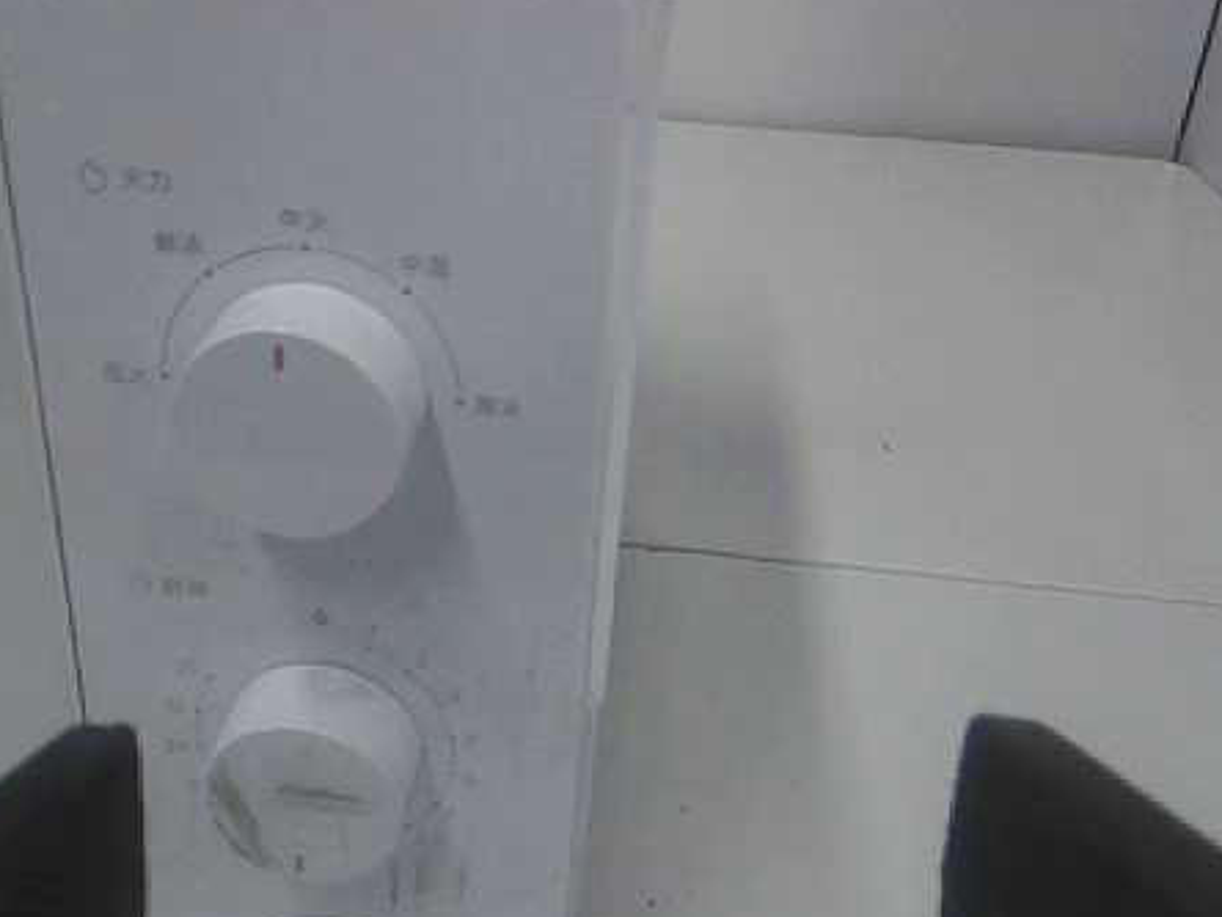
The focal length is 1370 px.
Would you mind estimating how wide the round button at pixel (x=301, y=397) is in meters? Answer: Best guess: 0.035 m.
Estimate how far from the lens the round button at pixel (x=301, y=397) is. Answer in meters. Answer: Roughly 0.204 m from the viewpoint.
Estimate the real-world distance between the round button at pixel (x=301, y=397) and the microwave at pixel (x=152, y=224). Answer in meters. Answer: Around 0.037 m, point to point.
